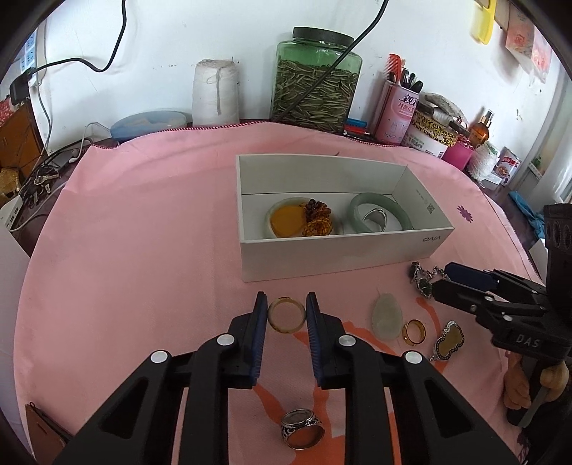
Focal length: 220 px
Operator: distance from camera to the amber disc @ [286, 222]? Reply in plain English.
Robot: By my estimate, the amber disc @ [286, 222] is 7 in from the camera.
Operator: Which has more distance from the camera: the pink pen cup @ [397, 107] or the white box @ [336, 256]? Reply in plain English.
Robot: As for the white box @ [336, 256] and the pink pen cup @ [397, 107], the farther away is the pink pen cup.
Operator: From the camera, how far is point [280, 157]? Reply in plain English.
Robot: The distance between the lens and point [280, 157] is 7 in.
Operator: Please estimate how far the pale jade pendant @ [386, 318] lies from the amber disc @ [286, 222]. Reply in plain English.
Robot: The direct distance between the pale jade pendant @ [386, 318] and the amber disc @ [286, 222] works out to 4 in.
